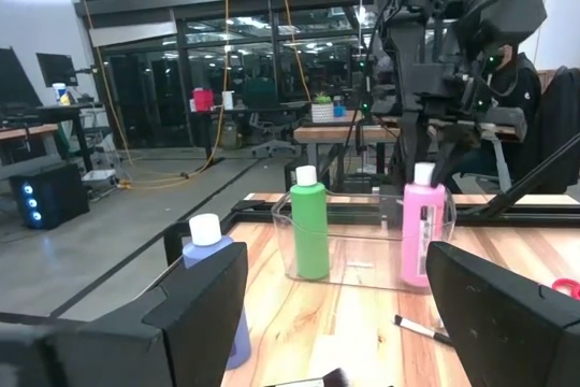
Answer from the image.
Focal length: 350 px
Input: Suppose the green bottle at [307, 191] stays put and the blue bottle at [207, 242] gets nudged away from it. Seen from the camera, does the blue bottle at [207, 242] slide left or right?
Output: left
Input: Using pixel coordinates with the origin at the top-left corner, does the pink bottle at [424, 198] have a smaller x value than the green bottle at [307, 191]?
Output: no
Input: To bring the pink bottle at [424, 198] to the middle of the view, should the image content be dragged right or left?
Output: left
